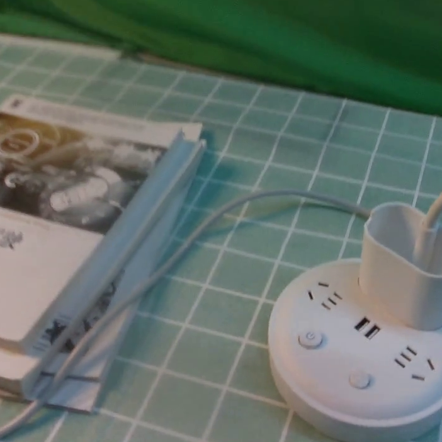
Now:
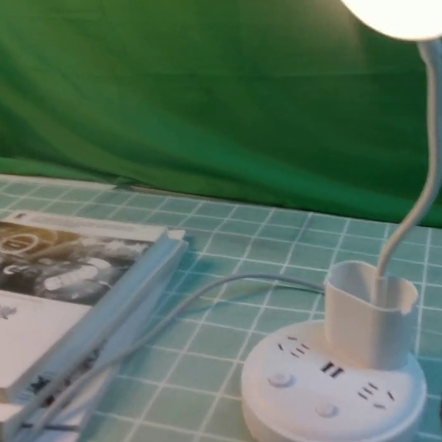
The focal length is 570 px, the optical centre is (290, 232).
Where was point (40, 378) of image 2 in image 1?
[55, 323]
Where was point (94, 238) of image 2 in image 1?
[101, 140]
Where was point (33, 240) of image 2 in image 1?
[33, 139]
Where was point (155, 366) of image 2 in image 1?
[176, 300]
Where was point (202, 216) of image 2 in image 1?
[221, 102]
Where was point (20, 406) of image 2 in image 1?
[37, 358]
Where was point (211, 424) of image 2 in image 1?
[238, 376]
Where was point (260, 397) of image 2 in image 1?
[290, 359]
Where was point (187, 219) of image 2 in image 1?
[204, 105]
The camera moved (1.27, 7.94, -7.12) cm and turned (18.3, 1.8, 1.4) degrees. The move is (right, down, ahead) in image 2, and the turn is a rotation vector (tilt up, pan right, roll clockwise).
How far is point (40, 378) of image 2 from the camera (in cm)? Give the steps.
Match in image 1: (55, 323)
Lens distortion: small
With the camera's turn undone = (55, 323) rotated by (-18.3, -1.8, -1.4) degrees = (10, 537)
Disparity in y = 537 - 378 = 159 px
Pixels from centre = 537 - 232 = 305 px
Depth = (focal length · move down - pixels from centre · move ahead) / disparity = (570 · 7.94 - 305 · (-7.12)) / 159 = (4525.8 - (-2171.6)) / 159 = 6697.4 / 159 = 42.1 cm
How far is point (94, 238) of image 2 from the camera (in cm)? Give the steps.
Match in image 1: (101, 140)
Lens distortion: small
With the camera's turn undone = (101, 140) rotated by (-18.3, -1.8, -1.4) degrees = (81, 329)
Disparity in y = 329 - 238 = 91 px
Pixels from centre = 329 - 232 = 97 px
Depth = (focal length · move down - pixels from centre · move ahead) / disparity = (570 · 7.94 - 97 · (-7.12)) / 91 = (4525.8 - (-690.64)) / 91 = 5216.44 / 91 = 57.3 cm
